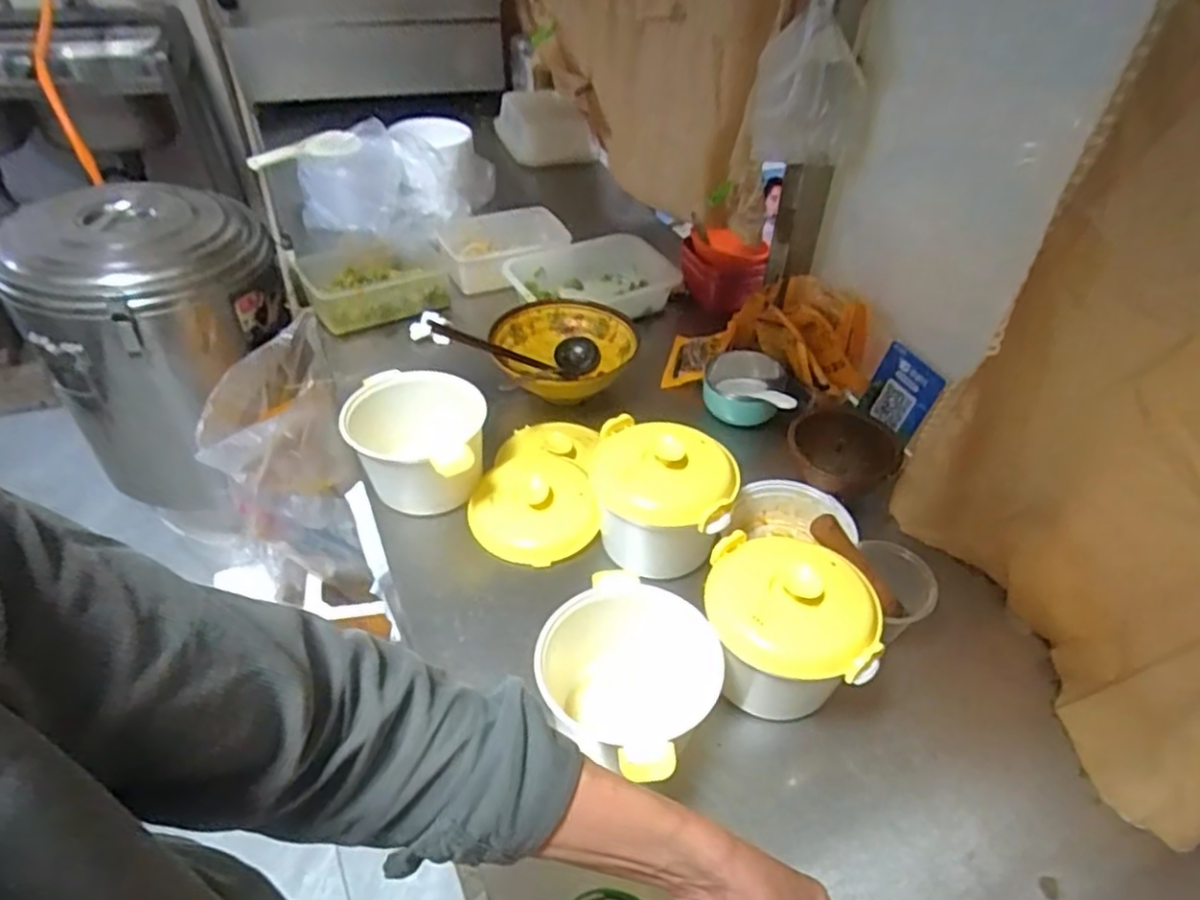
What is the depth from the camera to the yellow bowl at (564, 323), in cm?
107.4
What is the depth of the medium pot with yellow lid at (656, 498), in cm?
84.5
